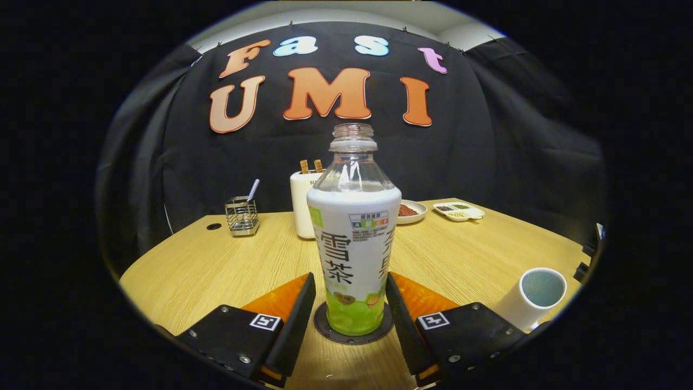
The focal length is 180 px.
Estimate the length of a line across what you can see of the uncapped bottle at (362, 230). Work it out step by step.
Actual size ~ 4.8 cm
Edge pixels: (312, 223), (393, 235)
Apparent size = sqrt((393 - 312)**2 + (235 - 223)**2) = 82 px
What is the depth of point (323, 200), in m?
0.091
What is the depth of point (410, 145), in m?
0.682
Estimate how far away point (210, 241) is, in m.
0.340
